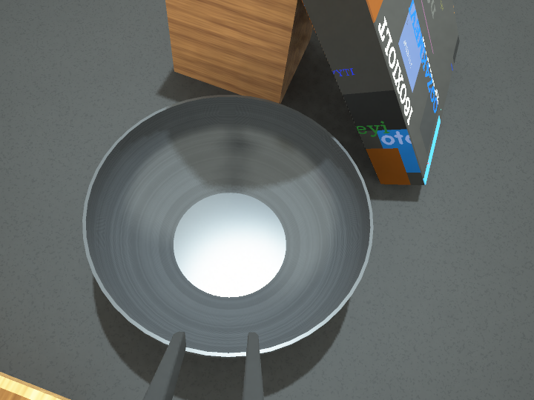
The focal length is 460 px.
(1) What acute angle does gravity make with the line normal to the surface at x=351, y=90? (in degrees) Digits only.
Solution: 90
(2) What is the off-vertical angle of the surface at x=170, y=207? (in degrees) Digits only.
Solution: 61
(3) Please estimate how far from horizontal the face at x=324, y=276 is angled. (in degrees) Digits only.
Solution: 44
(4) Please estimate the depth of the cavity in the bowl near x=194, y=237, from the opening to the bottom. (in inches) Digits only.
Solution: 1.6
